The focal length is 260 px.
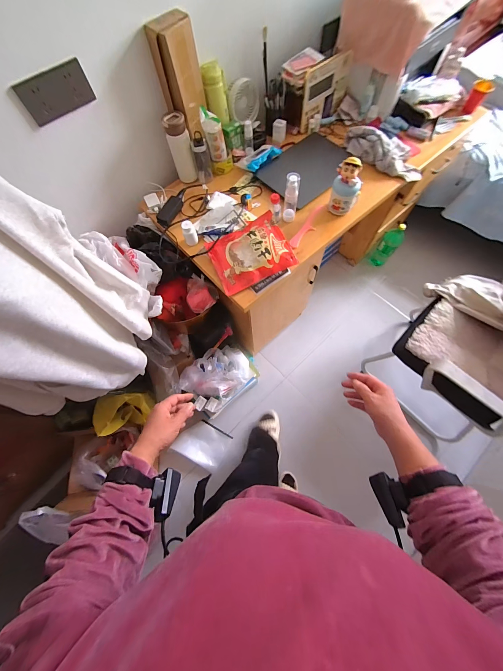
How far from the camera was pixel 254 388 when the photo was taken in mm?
1511

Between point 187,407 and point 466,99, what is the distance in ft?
5.613

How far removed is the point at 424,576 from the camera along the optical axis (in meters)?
0.233

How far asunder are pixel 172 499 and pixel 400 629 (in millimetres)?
327

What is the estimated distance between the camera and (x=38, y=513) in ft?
3.081

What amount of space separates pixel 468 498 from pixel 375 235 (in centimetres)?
150.5

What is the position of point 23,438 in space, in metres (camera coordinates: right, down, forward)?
(-0.921, 0.417, 1.051)

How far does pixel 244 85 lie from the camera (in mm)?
953

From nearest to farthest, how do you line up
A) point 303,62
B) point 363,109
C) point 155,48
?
point 155,48, point 303,62, point 363,109

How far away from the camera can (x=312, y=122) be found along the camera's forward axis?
1069 mm

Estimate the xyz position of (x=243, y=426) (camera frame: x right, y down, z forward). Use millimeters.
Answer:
(-45, 501, 1436)

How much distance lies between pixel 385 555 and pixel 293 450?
1.305m

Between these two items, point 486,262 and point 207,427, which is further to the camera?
point 486,262

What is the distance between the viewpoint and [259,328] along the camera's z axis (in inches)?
44.36

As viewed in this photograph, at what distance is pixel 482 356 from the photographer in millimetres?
1037

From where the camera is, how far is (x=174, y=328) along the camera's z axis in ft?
3.678

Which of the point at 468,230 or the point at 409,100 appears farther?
the point at 468,230

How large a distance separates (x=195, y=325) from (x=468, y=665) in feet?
3.607

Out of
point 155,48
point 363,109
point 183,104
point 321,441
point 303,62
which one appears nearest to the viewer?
point 155,48

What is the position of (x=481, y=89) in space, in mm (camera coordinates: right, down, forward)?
(979, -1047, 1107)

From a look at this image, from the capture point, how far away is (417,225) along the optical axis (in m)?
1.666

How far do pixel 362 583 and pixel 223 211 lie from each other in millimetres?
964

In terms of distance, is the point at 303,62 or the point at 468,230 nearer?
the point at 303,62
